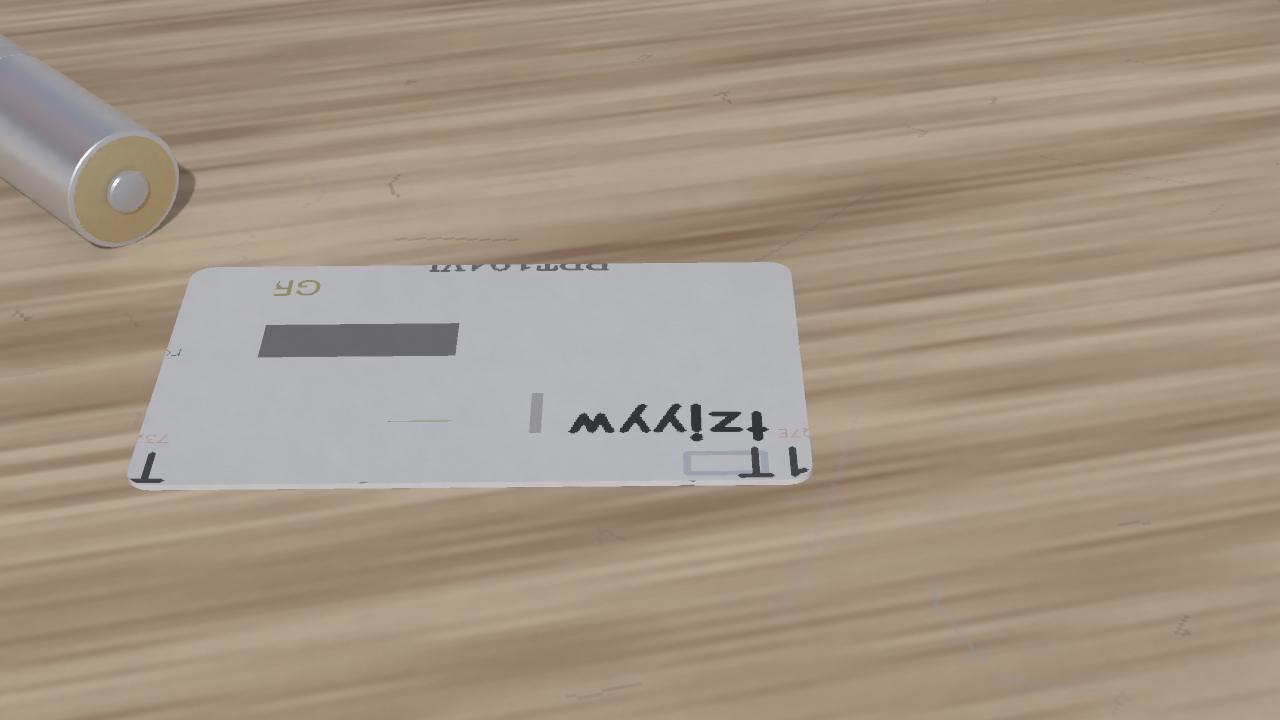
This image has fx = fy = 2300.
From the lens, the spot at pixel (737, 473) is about 287 mm away.
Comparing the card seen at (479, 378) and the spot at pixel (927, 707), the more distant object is the card seen at (479, 378).
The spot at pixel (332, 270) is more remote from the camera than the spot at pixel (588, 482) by 45 mm.
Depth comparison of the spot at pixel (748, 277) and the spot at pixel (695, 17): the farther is the spot at pixel (695, 17).
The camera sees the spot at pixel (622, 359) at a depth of 310 mm.
